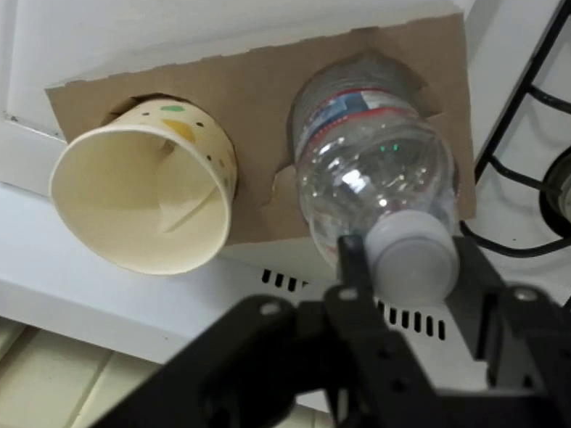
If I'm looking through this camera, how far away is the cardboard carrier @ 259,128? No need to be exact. It's roughly 264 mm from the lens.
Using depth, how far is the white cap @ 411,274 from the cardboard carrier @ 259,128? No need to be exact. Straight line: 134 mm.
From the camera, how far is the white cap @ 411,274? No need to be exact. Roughly 155 mm.
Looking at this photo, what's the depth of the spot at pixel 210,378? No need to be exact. Maybe 96 mm.
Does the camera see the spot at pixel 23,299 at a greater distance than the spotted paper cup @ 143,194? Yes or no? Yes
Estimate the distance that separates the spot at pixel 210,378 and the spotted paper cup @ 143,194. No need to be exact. About 205 mm.
